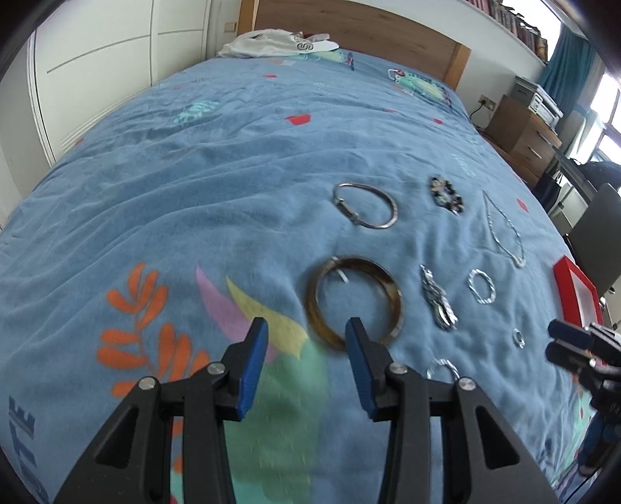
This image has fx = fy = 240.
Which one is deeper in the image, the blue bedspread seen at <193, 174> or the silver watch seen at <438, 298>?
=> the blue bedspread
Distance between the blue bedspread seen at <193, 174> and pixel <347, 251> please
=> 6.8 inches
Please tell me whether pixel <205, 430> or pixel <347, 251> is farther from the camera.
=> pixel <347, 251>
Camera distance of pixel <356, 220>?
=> 8.6 inches
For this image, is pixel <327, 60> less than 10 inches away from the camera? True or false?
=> false
